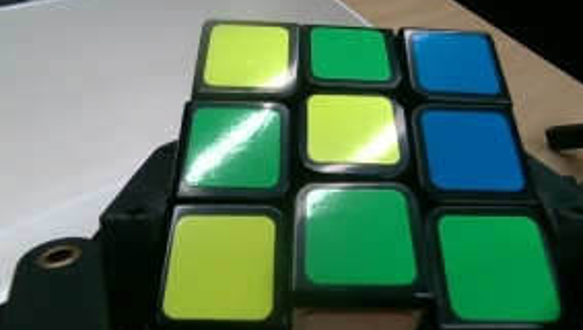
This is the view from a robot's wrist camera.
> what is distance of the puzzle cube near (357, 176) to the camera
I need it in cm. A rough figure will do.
That's 8 centimetres.
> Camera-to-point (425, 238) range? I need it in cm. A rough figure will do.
Looks like 7 centimetres.
